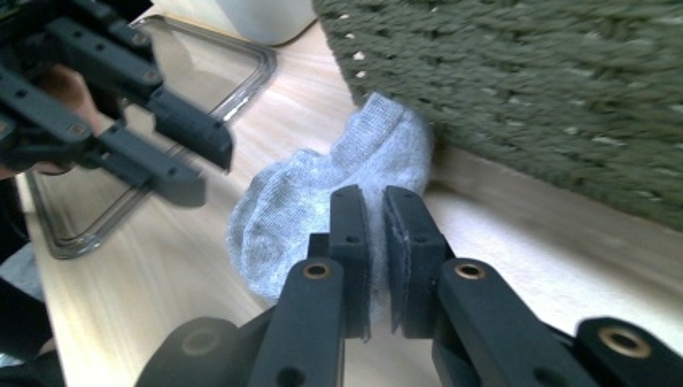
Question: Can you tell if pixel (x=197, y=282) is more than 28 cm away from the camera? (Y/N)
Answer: N

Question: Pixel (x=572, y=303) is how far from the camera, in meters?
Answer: 0.110 m

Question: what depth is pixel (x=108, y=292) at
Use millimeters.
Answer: 192 mm

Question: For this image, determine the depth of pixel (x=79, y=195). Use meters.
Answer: 0.255 m

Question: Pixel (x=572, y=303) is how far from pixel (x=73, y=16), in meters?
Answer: 0.225 m

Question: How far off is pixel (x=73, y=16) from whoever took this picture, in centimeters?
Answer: 15.2 cm

